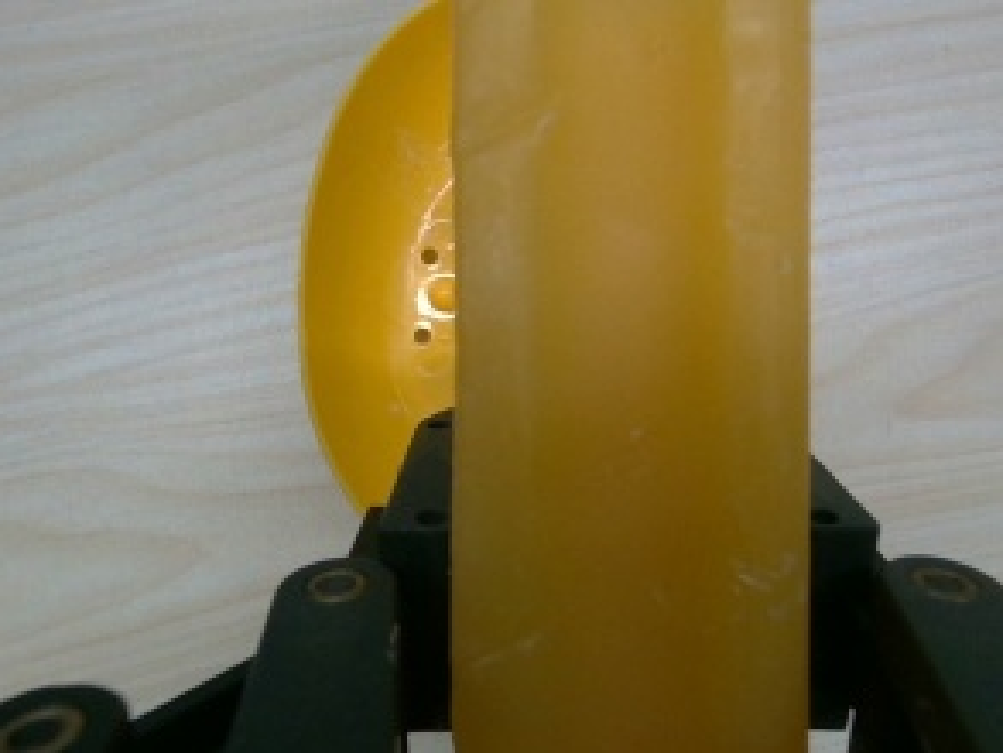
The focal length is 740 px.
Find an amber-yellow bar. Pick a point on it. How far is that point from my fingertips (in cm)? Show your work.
Where the fingertips would meet: pixel (601, 453), depth ≈ 11.2 cm
Amber-yellow bar: pixel (631, 100), depth ≈ 6.3 cm
Ahead = object depth − fingertip depth = 6.3 − 11.2 = -4.9 cm
Right of the fingertips ≈ -0.2 cm
Down from the fingertips ≈ -3.3 cm
Straight-line distance = √(ahead² + right² + down²) = √((-4.9)² + (-0.2)² + (-3.3)²) = 5.9 cm
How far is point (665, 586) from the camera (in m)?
0.07
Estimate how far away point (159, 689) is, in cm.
20.2
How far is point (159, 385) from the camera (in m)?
0.21
